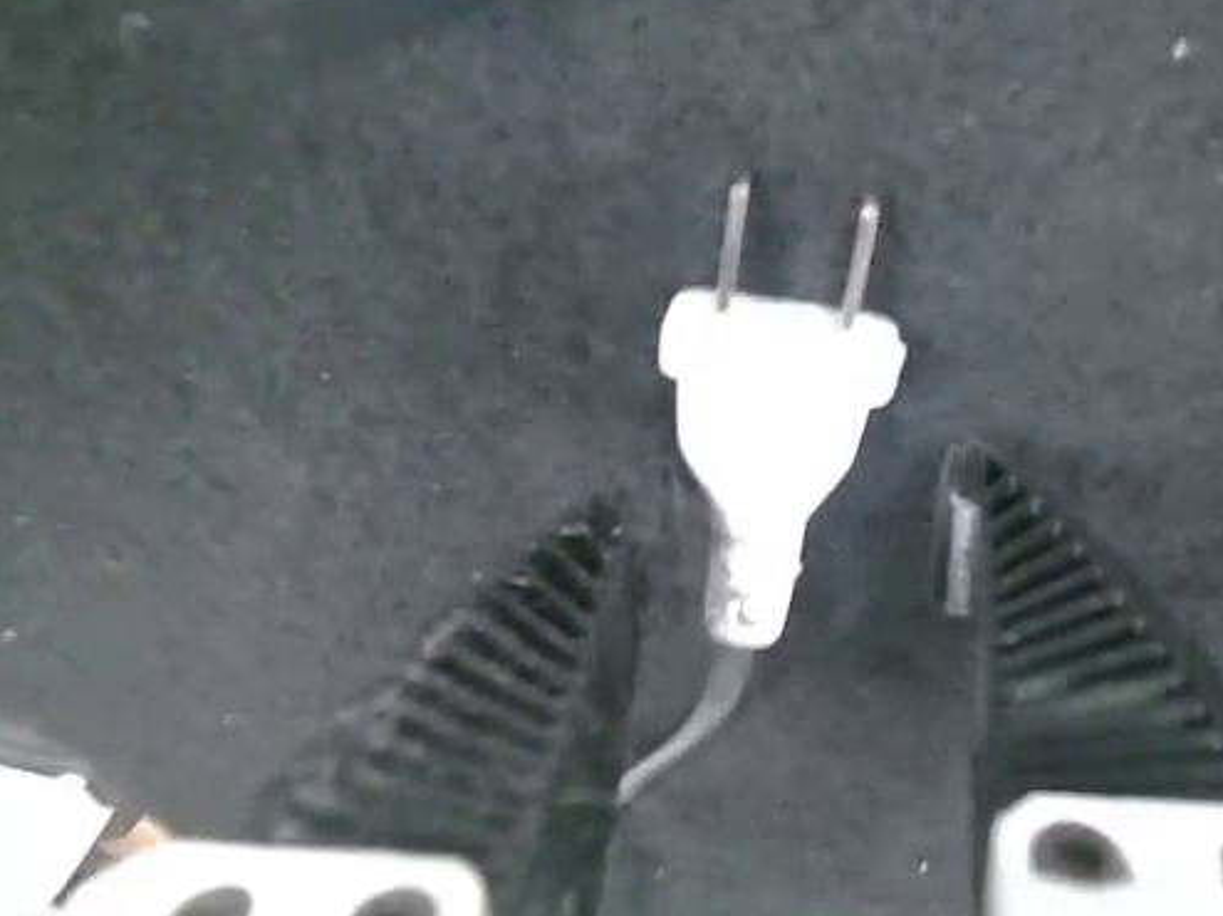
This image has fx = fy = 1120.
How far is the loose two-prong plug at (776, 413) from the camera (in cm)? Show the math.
Physical span ≈ 2.3 cm
Edge pixels: (659, 358), (856, 452)
Span in the image = √((856 - 659)² + (452 - 358)²) = 218 px
Depth = focal length · physical span / span in the image = 1120 · 2.3 / 218 = 11.8 cm
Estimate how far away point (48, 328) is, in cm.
13.3
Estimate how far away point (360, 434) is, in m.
0.136
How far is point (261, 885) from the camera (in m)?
0.073
